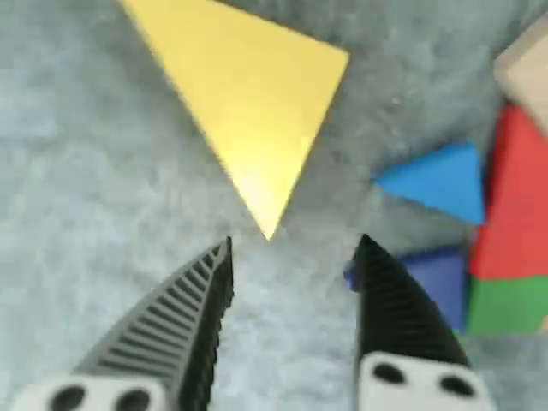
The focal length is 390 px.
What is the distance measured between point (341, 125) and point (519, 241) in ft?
0.29

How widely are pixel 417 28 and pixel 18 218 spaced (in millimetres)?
154

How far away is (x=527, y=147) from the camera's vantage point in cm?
13.2

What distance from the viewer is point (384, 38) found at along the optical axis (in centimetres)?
11.7

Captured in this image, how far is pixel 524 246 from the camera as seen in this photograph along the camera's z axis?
15.6 cm

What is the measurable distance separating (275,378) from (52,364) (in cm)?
11.0

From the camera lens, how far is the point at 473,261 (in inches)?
6.34

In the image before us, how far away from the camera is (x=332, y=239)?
0.16m

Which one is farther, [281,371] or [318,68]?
[281,371]

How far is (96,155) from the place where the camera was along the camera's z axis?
5.29 inches

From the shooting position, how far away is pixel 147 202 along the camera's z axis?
14.5cm

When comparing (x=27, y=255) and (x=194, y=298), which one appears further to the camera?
(x=27, y=255)

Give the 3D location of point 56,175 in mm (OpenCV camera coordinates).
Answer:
(-77, -11, 138)

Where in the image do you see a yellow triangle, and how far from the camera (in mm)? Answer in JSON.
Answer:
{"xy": [244, 106], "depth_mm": 107}

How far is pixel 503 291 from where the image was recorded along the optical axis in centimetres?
16.6

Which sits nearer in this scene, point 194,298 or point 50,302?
point 194,298

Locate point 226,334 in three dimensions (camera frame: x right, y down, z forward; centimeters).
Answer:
(-2.2, 6.0, 18.3)

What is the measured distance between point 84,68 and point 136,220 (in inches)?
2.24
